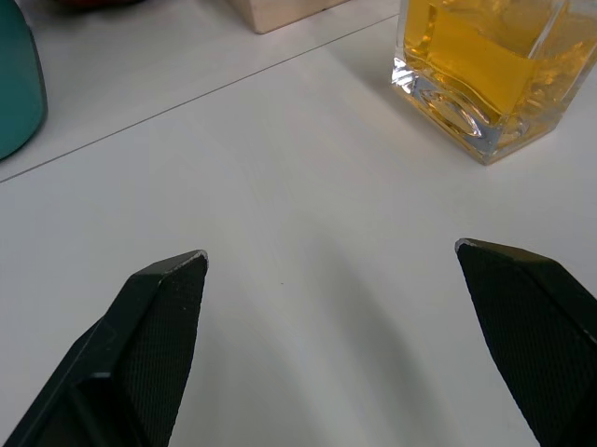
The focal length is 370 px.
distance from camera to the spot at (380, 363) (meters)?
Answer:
Estimated at 0.14m.
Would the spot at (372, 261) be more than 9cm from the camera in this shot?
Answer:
Yes
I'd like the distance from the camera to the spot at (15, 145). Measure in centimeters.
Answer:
Roughly 24cm from the viewpoint.
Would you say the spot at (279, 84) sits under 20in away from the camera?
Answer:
Yes
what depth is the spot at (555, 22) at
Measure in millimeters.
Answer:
It's about 144mm away.
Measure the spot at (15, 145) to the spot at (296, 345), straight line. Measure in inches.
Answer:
Somewhere around 9in.
